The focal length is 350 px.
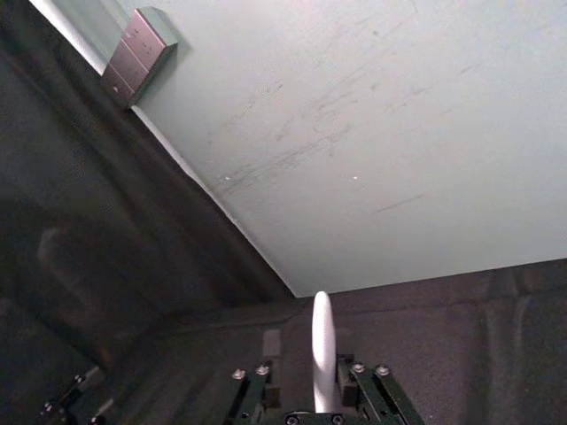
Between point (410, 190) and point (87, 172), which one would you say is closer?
point (410, 190)

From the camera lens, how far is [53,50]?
0.85 m

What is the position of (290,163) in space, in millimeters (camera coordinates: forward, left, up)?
(795, -16, 113)

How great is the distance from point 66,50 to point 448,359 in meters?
1.03

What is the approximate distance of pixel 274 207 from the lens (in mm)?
907

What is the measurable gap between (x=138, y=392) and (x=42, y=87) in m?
0.74

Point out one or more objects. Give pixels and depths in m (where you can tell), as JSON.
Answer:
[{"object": "power socket strip", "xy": [137, 52], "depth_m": 0.755}, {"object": "spoon", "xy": [323, 336]}]

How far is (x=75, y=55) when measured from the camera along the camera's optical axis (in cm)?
86.4

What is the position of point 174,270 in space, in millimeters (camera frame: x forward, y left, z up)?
(971, 304, -160)

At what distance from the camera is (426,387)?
299mm

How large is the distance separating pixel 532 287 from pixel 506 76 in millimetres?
354

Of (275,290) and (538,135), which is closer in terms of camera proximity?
(538,135)

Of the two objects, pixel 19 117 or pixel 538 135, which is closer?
pixel 538 135

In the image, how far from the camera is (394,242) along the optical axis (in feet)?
2.59

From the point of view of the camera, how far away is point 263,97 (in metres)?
0.72

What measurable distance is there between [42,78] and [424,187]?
0.92 meters

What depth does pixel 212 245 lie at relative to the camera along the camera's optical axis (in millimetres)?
996

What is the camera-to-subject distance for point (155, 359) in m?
0.72
